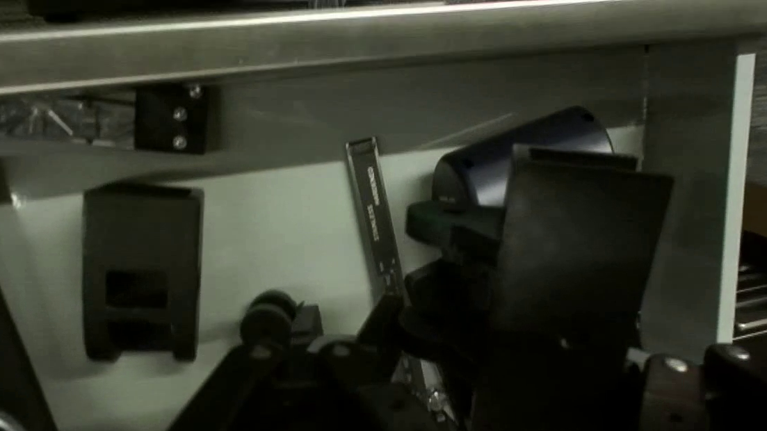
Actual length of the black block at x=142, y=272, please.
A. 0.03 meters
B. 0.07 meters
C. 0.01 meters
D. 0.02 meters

B

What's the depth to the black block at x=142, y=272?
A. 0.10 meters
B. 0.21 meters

B

